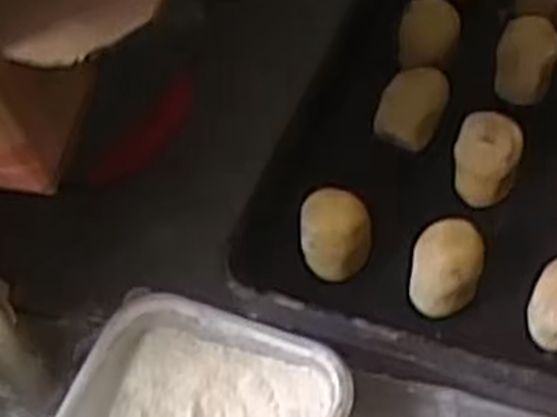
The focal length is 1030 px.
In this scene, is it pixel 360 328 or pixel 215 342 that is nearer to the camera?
pixel 360 328

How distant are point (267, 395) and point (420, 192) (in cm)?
24.5

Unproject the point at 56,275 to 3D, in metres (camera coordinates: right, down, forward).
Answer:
(-0.153, 0.046, 0.742)

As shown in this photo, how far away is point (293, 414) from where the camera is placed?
0.627 m

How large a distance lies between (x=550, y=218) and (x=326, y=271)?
0.487 ft

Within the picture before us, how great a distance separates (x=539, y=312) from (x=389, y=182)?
0.842 feet

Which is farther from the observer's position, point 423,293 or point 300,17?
point 300,17

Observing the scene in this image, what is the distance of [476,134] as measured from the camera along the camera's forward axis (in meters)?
0.628

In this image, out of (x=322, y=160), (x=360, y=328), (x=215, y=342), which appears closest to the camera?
(x=360, y=328)

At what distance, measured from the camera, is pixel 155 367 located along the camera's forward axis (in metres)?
0.662

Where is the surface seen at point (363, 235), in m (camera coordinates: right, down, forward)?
(0.052, 0.017, 0.627)

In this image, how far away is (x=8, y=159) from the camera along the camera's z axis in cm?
48.7

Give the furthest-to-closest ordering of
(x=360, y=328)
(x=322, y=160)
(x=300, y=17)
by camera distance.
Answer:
(x=300, y=17) > (x=322, y=160) > (x=360, y=328)

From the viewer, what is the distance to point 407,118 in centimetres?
67.7

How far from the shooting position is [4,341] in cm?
61.3

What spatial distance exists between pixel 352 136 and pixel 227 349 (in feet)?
0.694

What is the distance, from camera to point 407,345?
588mm

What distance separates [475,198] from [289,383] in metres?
0.165

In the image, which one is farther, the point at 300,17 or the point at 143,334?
the point at 300,17

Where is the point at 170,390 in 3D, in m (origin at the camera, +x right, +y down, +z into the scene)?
(-0.067, 0.113, 0.658)

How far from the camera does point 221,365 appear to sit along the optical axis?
65.4cm

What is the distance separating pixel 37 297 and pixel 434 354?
11.87 inches

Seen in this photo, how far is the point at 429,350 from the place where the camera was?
58.6 cm
